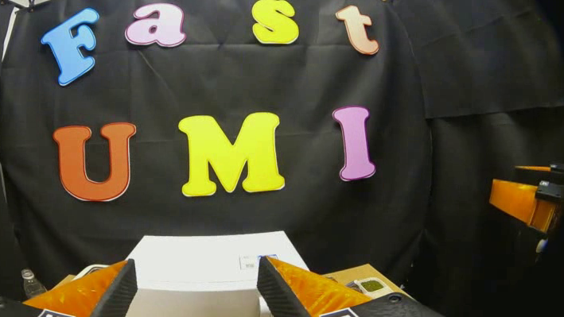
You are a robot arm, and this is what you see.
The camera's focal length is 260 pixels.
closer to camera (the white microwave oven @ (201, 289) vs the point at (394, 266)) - The white microwave oven @ (201, 289).
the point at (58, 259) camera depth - 61 cm.
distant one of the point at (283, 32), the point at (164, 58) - The point at (283, 32).
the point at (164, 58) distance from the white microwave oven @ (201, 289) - 83 cm.
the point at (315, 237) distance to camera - 94 cm.
